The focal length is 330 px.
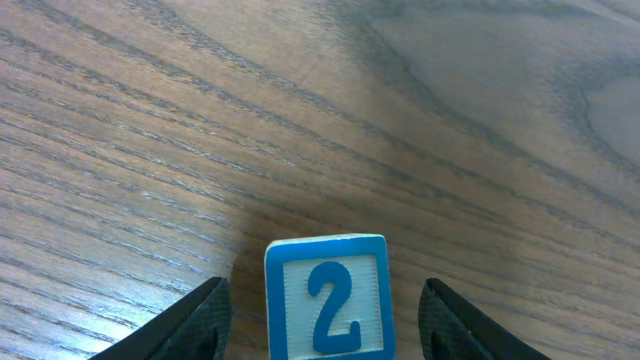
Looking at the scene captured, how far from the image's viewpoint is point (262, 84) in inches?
4.49

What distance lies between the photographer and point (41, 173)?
0.332 ft

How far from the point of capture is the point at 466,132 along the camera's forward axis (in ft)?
0.40

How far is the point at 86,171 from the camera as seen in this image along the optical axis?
0.10m

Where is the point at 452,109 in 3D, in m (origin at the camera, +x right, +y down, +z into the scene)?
(0.049, -0.027, 0.121)

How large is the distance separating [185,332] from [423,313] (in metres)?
0.06

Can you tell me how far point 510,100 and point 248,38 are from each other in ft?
0.33

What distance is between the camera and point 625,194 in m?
0.12

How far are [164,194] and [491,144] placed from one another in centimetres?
11.7

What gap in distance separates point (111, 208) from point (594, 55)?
0.630 feet

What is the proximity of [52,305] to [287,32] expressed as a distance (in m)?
0.12

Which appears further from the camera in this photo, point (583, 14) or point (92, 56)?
point (583, 14)

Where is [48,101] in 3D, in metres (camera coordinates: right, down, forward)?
(-0.089, -0.026, 0.105)

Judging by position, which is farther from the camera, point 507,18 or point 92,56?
point 507,18

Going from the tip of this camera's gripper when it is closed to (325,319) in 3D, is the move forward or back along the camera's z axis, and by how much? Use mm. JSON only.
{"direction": "back", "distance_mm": 20}

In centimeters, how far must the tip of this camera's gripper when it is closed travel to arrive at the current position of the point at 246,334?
2.8

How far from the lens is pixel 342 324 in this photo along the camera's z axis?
76 millimetres

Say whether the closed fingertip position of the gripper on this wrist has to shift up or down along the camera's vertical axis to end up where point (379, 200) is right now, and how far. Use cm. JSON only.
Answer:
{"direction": "up", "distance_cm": 2.7}

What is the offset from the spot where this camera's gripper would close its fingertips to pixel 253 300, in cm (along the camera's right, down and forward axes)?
(-2.1, 0.4, 0.8)

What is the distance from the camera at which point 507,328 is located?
111 mm

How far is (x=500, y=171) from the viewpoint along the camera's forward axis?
120mm

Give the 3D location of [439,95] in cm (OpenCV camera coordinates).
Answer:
(4.4, -3.2, 12.2)

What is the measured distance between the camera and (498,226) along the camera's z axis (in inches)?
4.59

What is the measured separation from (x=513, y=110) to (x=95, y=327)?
0.16m
